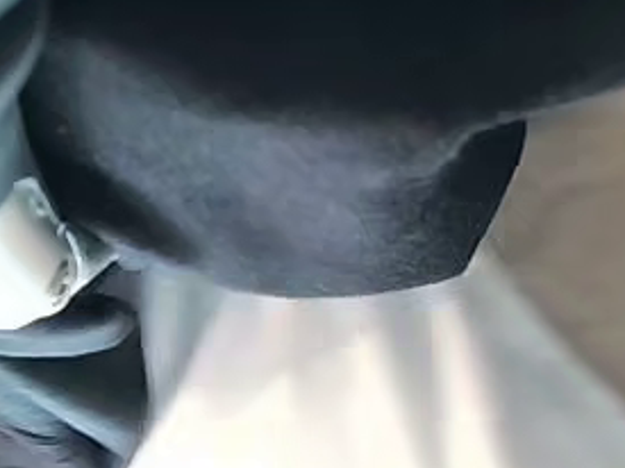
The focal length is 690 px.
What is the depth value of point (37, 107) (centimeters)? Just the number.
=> 10.3
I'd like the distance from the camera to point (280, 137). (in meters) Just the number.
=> 0.099
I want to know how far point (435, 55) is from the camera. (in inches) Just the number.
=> 3.9
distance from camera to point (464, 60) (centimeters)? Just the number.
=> 10.1
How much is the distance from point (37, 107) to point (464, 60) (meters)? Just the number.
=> 0.063
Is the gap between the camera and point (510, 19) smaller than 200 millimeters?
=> Yes
